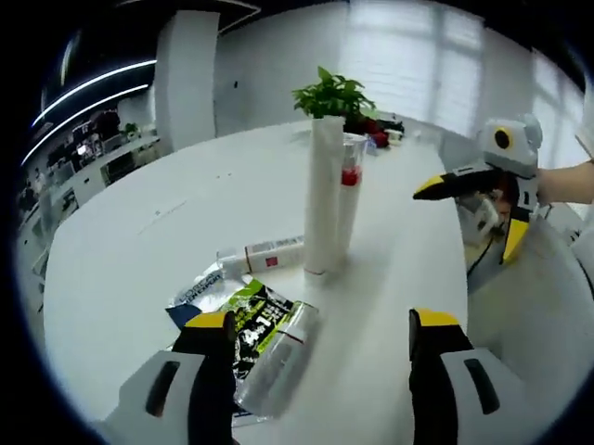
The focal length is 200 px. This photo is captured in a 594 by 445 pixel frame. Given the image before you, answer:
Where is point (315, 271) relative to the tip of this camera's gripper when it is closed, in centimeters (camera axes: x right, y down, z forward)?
(0.2, -0.3, 8.7)

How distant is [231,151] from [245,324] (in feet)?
2.27

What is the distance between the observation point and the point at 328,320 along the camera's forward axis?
0.660ft

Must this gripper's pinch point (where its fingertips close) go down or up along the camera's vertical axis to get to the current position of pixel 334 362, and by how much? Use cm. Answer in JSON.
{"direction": "down", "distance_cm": 8.3}

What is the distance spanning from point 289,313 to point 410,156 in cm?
90.8

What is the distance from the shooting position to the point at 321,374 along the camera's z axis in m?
0.15

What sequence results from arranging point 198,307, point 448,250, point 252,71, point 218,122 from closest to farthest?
point 198,307
point 448,250
point 252,71
point 218,122

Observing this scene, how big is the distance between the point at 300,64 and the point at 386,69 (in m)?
1.05

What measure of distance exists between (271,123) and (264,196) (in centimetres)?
250.3

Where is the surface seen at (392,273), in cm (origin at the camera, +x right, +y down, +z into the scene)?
(10.9, 6.4, 26.1)

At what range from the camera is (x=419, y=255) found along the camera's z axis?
0.29 metres

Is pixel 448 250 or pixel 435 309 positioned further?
pixel 448 250

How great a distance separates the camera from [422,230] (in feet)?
1.13

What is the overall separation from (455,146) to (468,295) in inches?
51.60

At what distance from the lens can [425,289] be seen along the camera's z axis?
23.5 centimetres

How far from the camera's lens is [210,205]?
0.37m

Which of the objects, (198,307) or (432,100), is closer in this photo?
(198,307)

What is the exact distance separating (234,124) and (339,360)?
132.11 inches

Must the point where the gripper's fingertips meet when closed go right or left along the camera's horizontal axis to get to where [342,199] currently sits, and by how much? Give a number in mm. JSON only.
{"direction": "right", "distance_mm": 31}

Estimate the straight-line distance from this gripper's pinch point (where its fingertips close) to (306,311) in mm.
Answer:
67

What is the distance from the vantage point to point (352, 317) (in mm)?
205

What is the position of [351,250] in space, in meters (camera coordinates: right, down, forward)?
(0.054, 0.034, 0.293)

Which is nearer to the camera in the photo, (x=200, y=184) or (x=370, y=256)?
(x=370, y=256)

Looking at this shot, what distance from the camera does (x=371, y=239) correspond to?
316 millimetres

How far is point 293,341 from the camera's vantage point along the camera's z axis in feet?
0.49

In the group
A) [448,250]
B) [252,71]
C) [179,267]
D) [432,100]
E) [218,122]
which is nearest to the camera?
[179,267]

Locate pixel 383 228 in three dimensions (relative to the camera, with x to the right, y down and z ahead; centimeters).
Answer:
(12.4, 0.1, 34.3)
